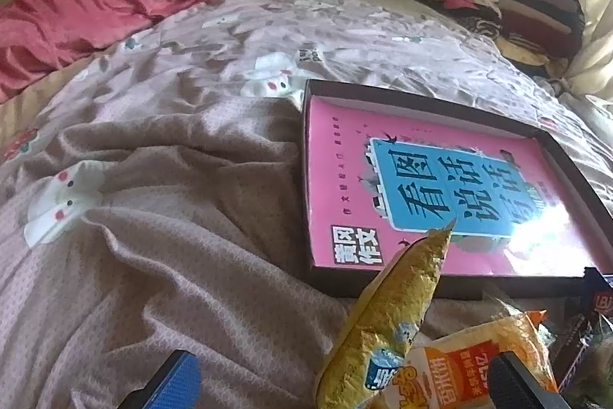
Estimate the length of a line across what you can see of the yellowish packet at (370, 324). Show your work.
Physical size ~ 2.9 cm
Edge pixels: (349, 314), (410, 344)
Apparent size = sqrt((410 - 349)**2 + (344 - 314)**2) = 68 px
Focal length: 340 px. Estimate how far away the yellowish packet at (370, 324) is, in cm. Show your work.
Depth = focal length * physical size / apparent size = 340 * 2.9 / 68 = 14.5 cm
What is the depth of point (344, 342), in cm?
13.8
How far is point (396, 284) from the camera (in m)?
0.145
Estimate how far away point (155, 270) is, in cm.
15.8
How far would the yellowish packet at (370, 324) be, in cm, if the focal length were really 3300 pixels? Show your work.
Depth = focal length * physical size / apparent size = 3300 * 2.9 / 68 = 140.7 cm
